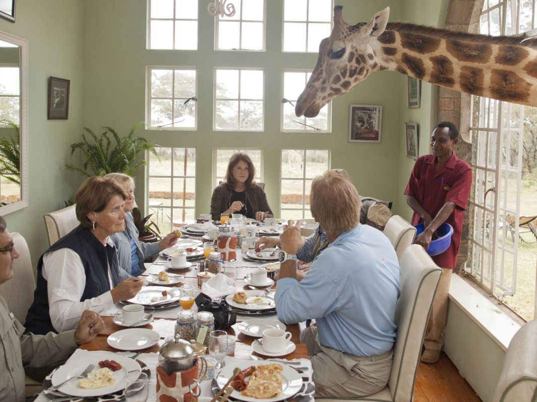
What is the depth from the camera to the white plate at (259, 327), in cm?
210.5
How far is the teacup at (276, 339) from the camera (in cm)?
188.3
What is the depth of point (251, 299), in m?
2.314
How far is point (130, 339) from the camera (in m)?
1.922
